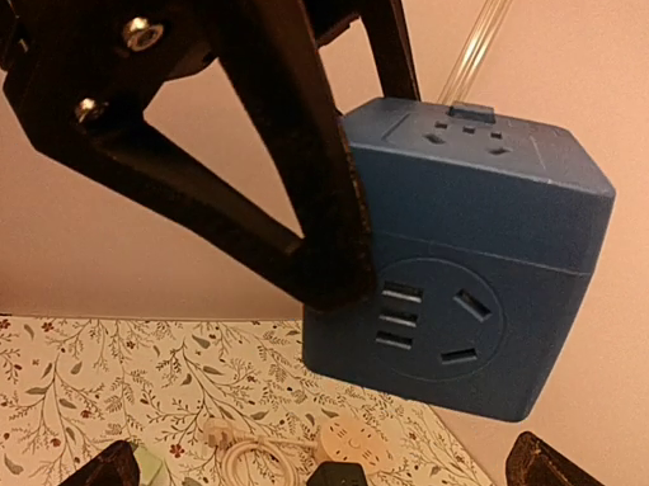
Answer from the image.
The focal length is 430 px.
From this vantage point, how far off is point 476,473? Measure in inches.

23.9in

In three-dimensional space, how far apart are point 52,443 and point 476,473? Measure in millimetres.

614mm

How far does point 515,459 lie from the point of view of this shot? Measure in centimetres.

8.9cm

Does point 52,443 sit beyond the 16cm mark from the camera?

Yes

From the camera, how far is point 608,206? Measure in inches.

2.5in

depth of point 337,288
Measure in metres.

0.085m

